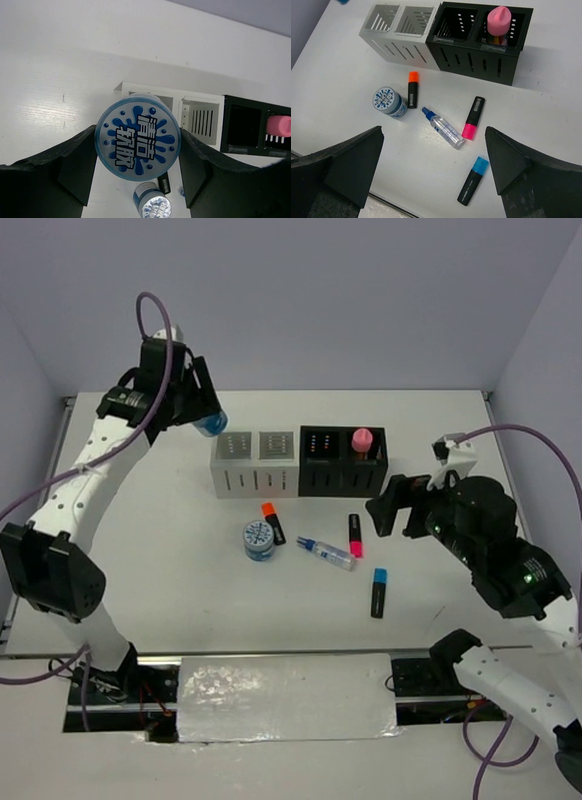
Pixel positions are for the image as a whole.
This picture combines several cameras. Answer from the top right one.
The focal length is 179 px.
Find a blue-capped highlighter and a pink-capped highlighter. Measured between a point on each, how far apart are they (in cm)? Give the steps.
Blue-capped highlighter: at (473, 180), depth ≈ 37.4 cm
Pink-capped highlighter: at (473, 118), depth ≈ 41.2 cm
Gap in the image plane ≈ 12.9 cm
Depth gap = 41.2 - 37.4 = 3.8 cm
Total distance = √(gap in the image plane² + depth gap²) = √(12.9² + 3.8²) = 13.4 cm
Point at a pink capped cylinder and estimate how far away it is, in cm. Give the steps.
Pixel: (499, 19)
Edges: (487, 23), (509, 26)
Span in pixels = √((509 - 487)² + (26 - 23)²) = 22 px
Actual span ≈ 4.1 cm
Depth = focal length · actual span / span in pixels = 179 · 4.1 / 22 = 33.4 cm
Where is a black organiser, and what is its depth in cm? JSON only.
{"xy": [473, 66], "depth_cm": 39.9}
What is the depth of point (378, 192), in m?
0.438
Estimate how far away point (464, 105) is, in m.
0.443
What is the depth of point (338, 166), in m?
0.086
